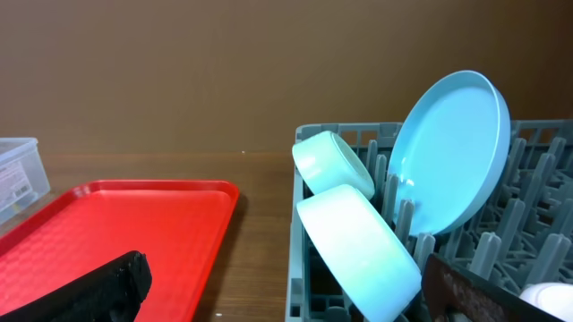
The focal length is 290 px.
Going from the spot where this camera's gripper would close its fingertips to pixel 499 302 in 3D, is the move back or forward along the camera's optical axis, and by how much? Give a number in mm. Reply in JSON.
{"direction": "back", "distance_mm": 32}

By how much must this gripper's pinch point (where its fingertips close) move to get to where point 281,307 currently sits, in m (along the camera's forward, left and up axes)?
(0.194, 0.002, -0.112)

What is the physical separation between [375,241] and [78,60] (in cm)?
66.4

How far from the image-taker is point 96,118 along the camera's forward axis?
2.067 ft

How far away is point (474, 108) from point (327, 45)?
0.309 meters

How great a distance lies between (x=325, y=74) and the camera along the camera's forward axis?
1.847 feet

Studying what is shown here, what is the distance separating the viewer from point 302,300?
0.193 metres

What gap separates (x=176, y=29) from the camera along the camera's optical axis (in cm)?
54.4

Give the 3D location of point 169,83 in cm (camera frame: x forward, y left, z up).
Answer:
(58.8, 23.1, 15.6)

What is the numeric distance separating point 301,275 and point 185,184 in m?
0.349

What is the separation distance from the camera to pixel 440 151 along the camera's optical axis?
13.60 inches

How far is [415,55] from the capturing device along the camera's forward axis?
539mm

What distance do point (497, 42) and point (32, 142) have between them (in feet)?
2.687

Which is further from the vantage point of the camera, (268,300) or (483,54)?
(483,54)

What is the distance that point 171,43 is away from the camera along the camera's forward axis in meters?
0.555

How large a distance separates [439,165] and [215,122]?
0.438 m

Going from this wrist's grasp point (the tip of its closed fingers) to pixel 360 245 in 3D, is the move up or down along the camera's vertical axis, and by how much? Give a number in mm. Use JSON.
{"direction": "down", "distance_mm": 21}

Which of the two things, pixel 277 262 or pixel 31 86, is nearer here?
pixel 277 262

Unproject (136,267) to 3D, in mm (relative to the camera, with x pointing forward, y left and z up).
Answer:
(87, 45, -33)

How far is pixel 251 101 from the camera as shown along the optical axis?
1.948 feet

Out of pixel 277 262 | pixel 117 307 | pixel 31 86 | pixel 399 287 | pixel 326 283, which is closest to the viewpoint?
pixel 117 307

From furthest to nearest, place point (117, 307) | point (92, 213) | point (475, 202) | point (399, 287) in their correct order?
point (92, 213) > point (475, 202) > point (399, 287) > point (117, 307)

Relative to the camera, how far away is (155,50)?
22.15 inches

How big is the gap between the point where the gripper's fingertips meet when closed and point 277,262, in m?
0.264

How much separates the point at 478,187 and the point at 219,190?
0.366 meters

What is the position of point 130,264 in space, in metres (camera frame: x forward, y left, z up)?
(0.084, 0.045, -0.030)
